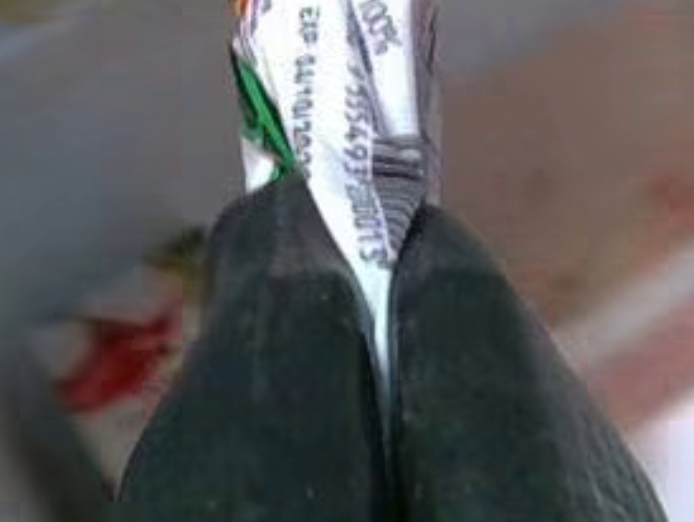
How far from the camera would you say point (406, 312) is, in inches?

3.0 inches or so.

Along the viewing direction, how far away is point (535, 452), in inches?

The camera is 2.6 inches from point (535, 452).

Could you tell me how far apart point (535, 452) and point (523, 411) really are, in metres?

It comes to 0.003 metres.

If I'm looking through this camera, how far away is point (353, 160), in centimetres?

It's roughly 9.1 centimetres from the lens.

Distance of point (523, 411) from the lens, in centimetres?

Maybe 6.7 centimetres.

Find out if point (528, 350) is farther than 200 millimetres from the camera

No

